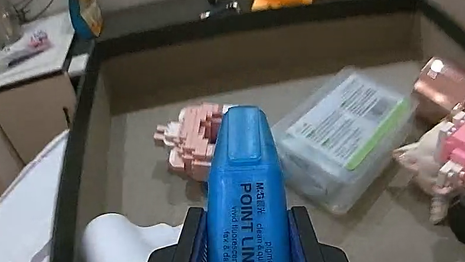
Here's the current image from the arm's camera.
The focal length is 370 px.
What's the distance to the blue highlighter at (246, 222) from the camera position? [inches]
4.2 inches

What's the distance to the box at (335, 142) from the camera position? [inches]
7.6 inches

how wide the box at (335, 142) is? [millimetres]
62 millimetres

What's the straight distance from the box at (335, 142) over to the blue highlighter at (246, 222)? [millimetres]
100 millimetres

